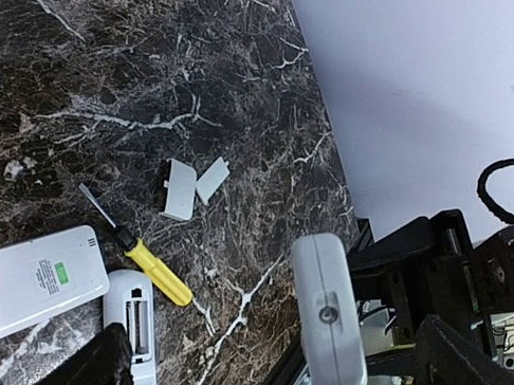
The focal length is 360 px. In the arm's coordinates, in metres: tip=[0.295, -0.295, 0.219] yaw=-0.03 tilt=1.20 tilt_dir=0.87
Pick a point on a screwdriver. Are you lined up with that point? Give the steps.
Screwdriver: pixel (159, 272)
Going straight down, the gripper lands at: (28, 299)
Error right in the picture ≈ 0.115 m
Error up in the picture ≈ 0.032 m
Picture right, in the arm's axes = (cos(yaw), sin(yaw)) = (cos(-0.03), sin(-0.03)) = (1.000, -0.030)
Picture up, in the arm's axes = (-sin(yaw), cos(yaw)) = (0.030, 1.000)
Move = error right × picture right + error up × picture up = 0.115 × (1.000, -0.030) + 0.032 × (0.030, 1.000) = (0.116, 0.029) m
New position = tip + move = (0.295, -0.295) + (0.116, 0.029) = (0.411, -0.266) m
Length of the move = √(0.116² + 0.029²) = 0.120 m
Lined up (within 0.02 m)? 0.120 ≥ 0.02, so no
